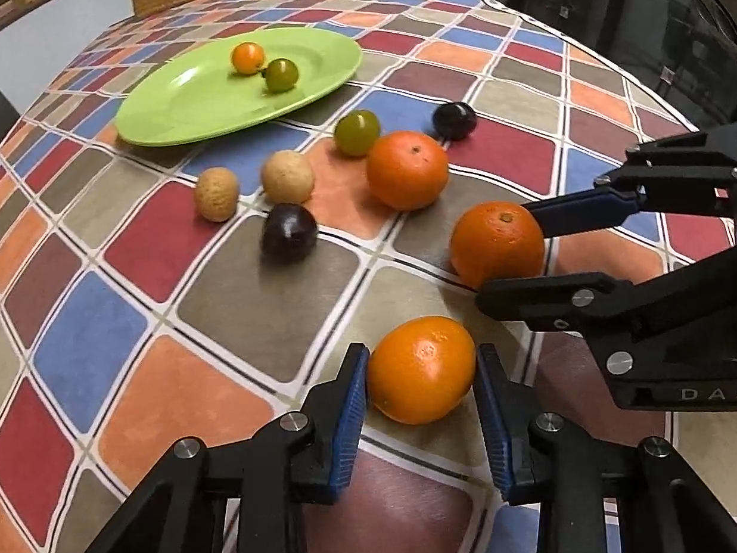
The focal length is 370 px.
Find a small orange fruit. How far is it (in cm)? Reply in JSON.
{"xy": [419, 376], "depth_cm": 10.2}
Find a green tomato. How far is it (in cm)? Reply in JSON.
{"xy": [357, 131], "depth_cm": 19.4}
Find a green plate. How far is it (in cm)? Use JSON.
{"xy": [194, 99], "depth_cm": 24.6}
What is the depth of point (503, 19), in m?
0.46
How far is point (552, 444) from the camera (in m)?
0.07
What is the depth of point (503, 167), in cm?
21.6
